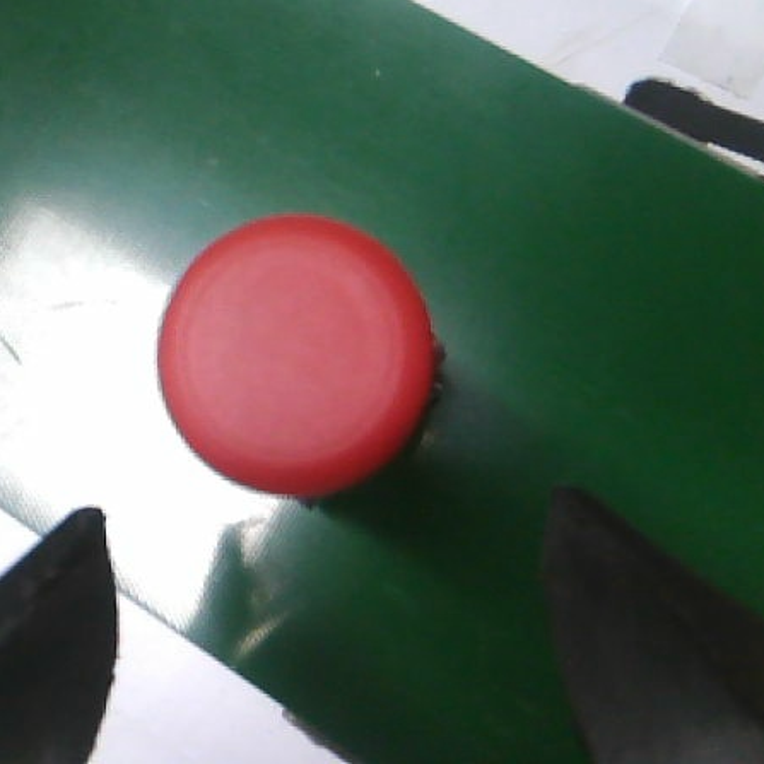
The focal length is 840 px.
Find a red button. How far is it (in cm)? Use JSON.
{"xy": [296, 346], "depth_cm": 10.2}
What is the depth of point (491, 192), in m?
0.192
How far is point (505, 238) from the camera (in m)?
0.190
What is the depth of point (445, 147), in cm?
19.4
